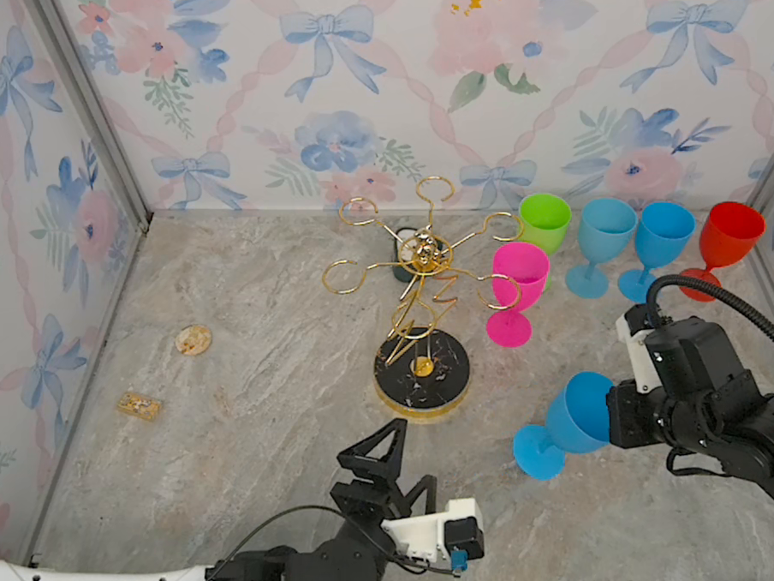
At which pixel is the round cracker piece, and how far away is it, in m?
(192, 340), 1.048 m
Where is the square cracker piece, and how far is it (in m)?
(148, 409), 0.963 m
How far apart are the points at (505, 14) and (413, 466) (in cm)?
68.4
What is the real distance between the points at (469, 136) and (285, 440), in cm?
60.2
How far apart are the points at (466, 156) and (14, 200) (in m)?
0.717
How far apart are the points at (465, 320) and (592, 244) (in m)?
0.241
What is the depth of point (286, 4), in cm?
95.0
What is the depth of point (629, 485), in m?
0.904
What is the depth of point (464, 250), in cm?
118.8
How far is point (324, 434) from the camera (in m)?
0.950
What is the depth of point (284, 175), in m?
1.204
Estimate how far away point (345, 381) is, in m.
1.006
